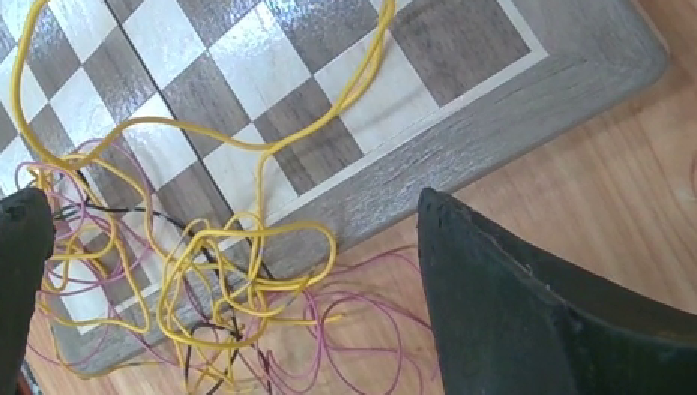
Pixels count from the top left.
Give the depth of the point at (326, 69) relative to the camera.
8.1 inches
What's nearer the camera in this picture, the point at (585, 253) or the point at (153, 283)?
the point at (585, 253)
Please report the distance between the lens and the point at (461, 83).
7.5 inches
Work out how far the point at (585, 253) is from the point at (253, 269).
4.2 inches
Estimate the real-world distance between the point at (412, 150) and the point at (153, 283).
5.2 inches
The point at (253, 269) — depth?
9.0 inches
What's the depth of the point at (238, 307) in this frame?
9.6 inches
